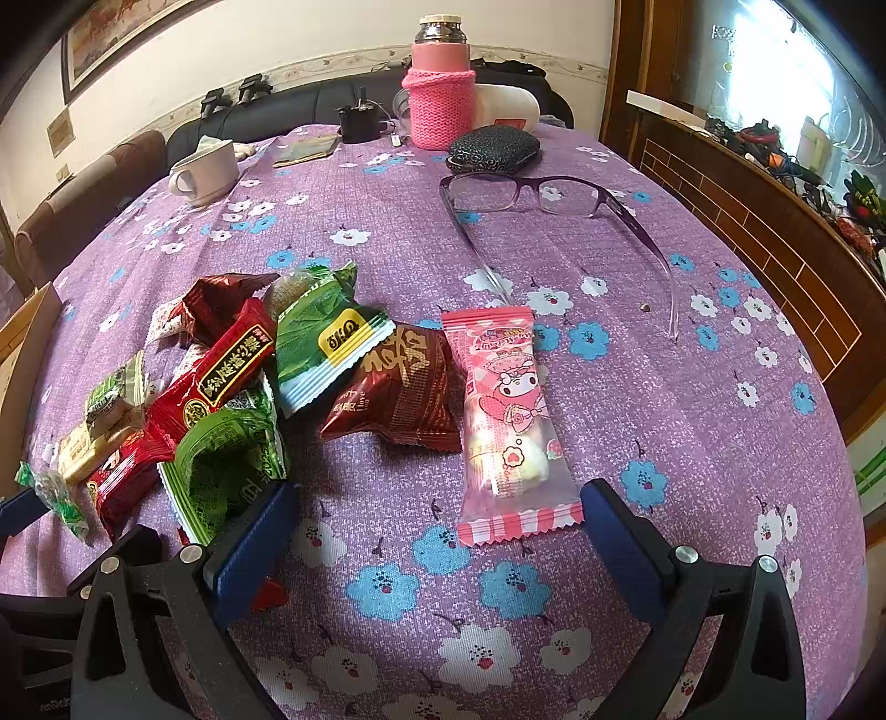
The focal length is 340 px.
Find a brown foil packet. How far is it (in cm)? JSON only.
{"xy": [398, 391], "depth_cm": 10.9}
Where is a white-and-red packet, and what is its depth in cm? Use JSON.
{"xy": [521, 490], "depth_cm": 10.1}
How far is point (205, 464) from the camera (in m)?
0.090
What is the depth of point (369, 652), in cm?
7.9
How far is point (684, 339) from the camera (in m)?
0.159
